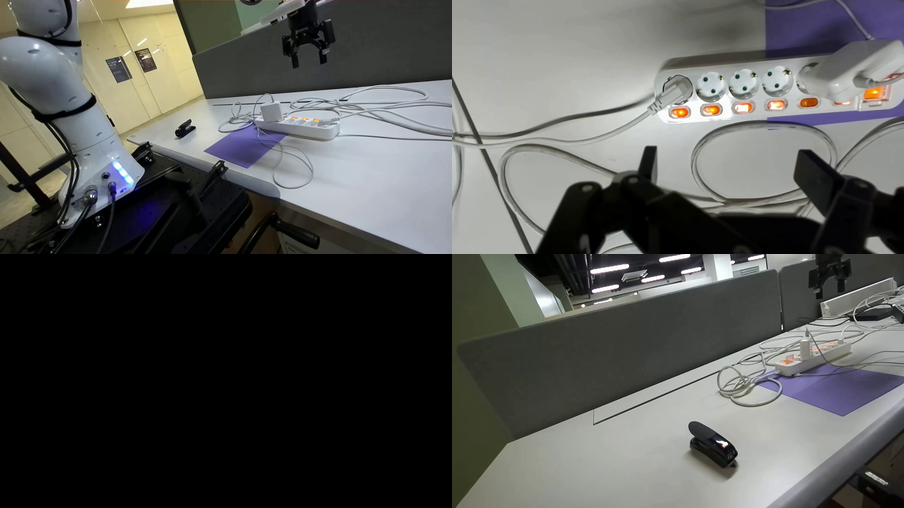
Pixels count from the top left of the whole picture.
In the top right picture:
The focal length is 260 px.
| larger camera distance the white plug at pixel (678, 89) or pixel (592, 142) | Pixel (592, 142). |
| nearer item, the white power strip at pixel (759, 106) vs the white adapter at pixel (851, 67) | The white adapter. |
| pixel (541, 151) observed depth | 39.9 cm. |
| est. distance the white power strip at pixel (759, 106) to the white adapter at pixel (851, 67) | 11.2 cm. |
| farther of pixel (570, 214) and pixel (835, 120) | Pixel (835, 120). |
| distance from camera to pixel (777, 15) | 33.7 cm. |
